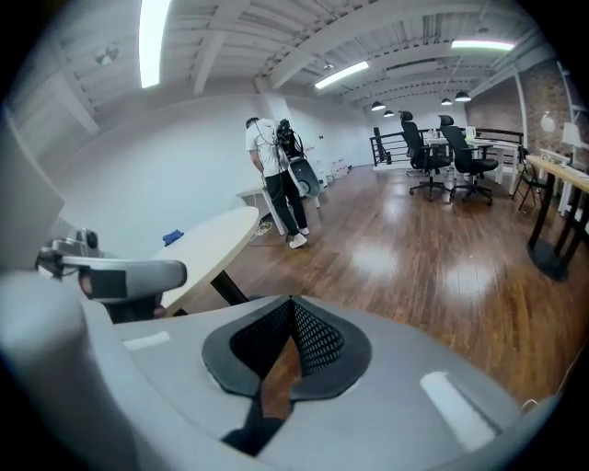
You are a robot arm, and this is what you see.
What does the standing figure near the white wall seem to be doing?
Carrying or moving a chair-like object

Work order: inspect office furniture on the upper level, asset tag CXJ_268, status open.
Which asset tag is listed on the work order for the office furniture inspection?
The work order lists asset tag CXJ_268.

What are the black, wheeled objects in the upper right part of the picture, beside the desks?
Office chairs

Which one is more in the foreground, point (356, 166) or the person at (276, 175)?
The person at (276, 175)

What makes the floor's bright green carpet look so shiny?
The floor isn't green carpet; it is shiny brown wood.

What distance is there between point (358, 194) and point (228, 131)?
8 ft

How far is point (400, 320) to the person at (276, 175)?
5 ft

